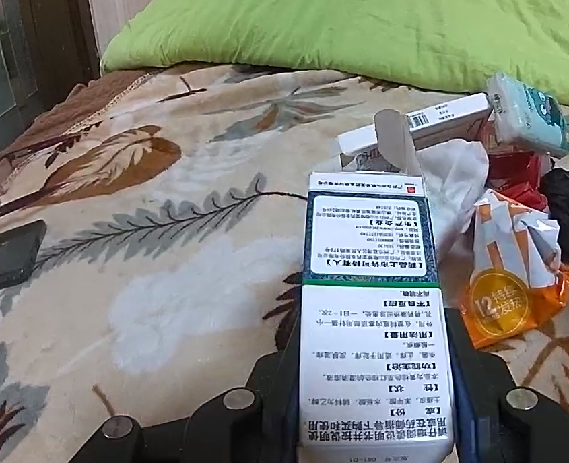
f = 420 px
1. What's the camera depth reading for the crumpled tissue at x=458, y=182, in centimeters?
Approximately 22.4 centimeters.
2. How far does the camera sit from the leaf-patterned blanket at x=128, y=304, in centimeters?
Approximately 23.6 centimeters.
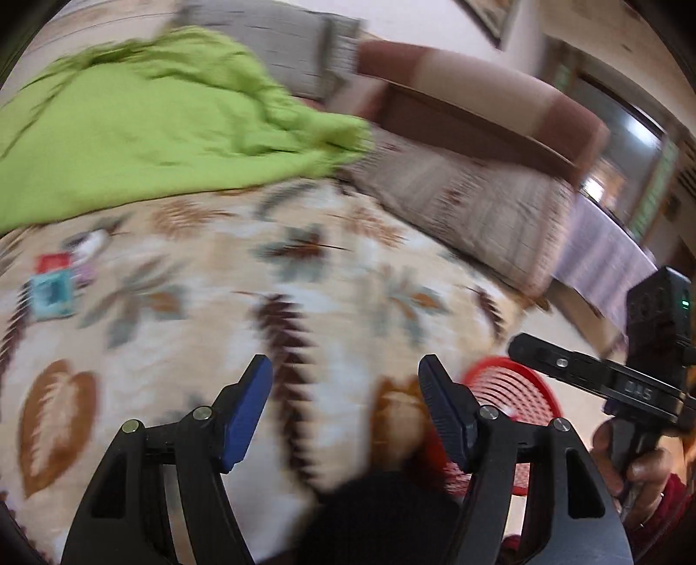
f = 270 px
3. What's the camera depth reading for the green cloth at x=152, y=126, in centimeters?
Approximately 39.0 centimeters.
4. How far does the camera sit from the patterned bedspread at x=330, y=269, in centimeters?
Approximately 39.0 centimeters.
